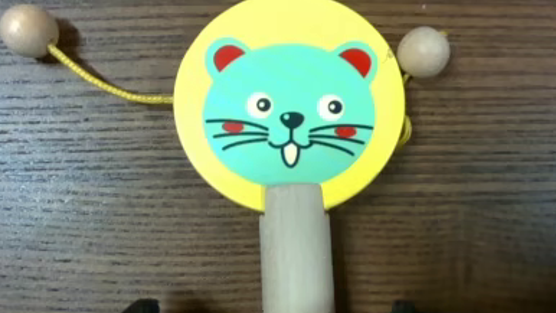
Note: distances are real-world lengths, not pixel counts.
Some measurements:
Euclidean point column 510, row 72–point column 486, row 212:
3.5 centimeters
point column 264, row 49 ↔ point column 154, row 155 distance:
3.5 centimeters
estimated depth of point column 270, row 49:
10.3 centimeters
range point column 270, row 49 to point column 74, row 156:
5.2 centimeters
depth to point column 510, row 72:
11.5 centimeters
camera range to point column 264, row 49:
10.3 centimeters
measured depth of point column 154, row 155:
10.9 centimeters
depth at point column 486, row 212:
11.1 centimeters
